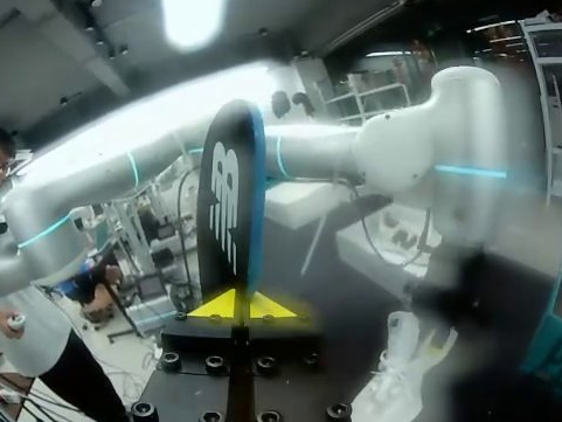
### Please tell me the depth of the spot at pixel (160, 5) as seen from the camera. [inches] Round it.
78 in, roughly.

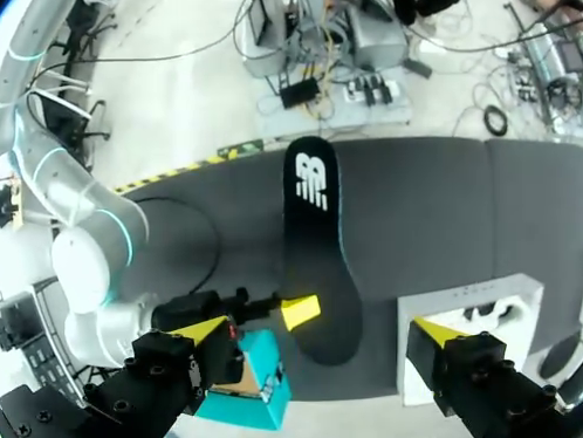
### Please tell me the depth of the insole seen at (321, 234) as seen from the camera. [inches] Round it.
9 in, roughly.

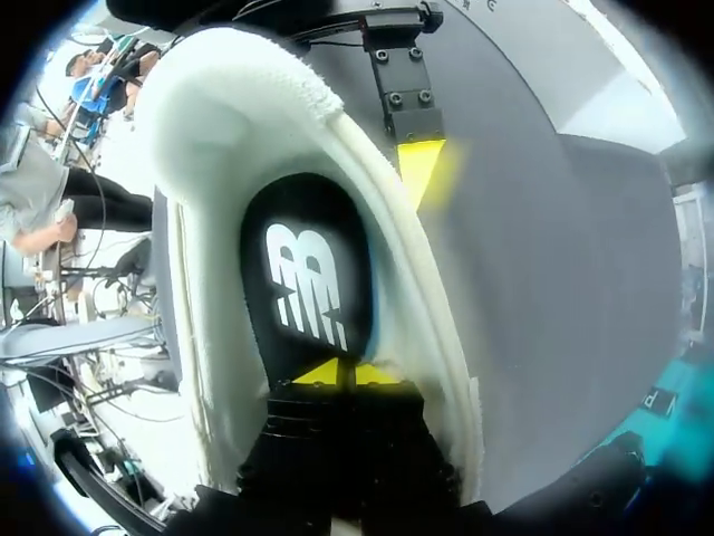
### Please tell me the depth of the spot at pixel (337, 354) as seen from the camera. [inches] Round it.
4 in, roughly.

